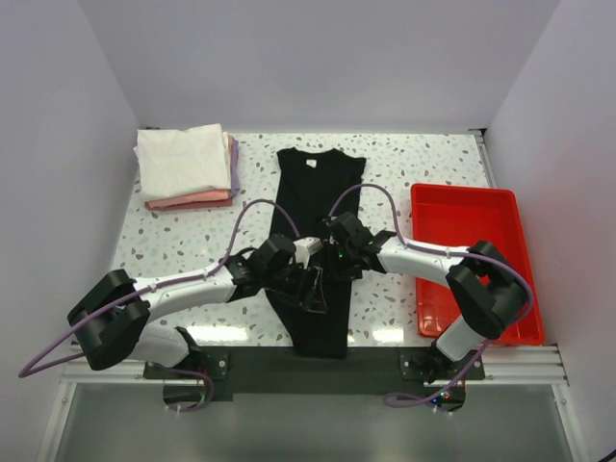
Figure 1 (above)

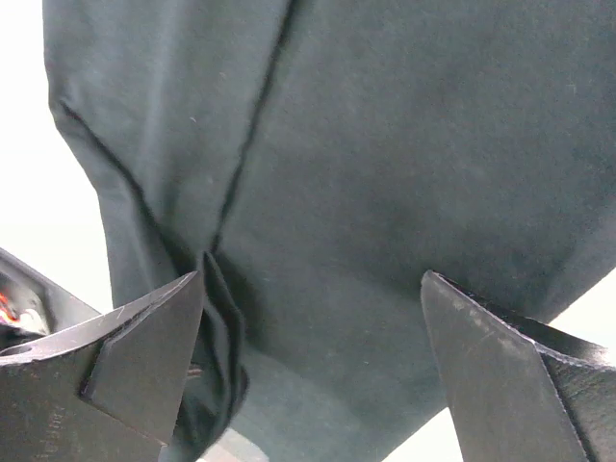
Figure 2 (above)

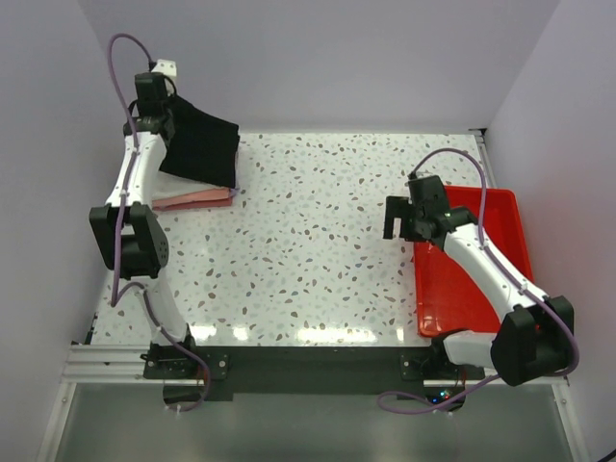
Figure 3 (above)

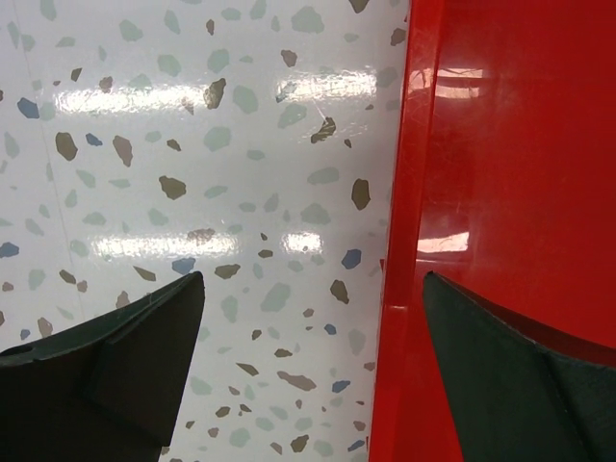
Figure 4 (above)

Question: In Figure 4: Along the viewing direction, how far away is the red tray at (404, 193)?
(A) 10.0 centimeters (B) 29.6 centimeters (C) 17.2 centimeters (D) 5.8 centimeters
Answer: (C) 17.2 centimeters

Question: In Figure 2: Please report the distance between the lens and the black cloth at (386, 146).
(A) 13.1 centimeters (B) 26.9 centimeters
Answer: (A) 13.1 centimeters

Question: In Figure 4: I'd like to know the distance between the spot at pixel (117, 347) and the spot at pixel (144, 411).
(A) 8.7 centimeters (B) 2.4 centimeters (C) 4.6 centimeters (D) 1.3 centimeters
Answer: (B) 2.4 centimeters

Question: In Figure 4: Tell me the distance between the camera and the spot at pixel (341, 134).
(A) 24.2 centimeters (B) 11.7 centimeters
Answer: (A) 24.2 centimeters

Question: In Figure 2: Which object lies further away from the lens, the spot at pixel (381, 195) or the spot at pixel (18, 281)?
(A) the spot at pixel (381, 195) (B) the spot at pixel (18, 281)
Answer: (B) the spot at pixel (18, 281)

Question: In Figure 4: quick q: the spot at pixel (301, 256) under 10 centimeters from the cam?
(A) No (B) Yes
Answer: (A) No

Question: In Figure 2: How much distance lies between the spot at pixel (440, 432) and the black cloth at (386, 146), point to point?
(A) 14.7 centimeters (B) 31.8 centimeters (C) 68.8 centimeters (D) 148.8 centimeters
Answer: (A) 14.7 centimeters

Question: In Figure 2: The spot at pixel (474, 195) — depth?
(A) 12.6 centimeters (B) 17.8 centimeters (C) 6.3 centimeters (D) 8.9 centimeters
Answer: (A) 12.6 centimeters

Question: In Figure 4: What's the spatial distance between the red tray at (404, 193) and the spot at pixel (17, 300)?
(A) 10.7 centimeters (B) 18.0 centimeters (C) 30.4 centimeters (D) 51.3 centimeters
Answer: (C) 30.4 centimeters

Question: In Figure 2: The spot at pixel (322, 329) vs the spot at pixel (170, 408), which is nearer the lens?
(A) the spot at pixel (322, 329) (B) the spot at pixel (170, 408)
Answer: (B) the spot at pixel (170, 408)

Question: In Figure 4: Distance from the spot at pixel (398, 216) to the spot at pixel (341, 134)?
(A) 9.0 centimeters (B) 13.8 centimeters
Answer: (A) 9.0 centimeters

